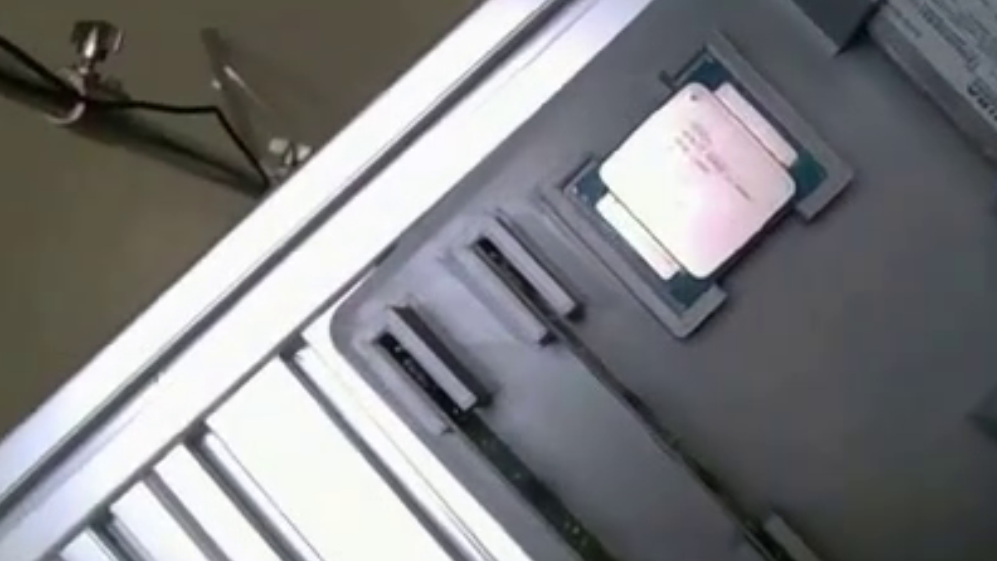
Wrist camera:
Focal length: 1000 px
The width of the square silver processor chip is 4.2 centimetres.
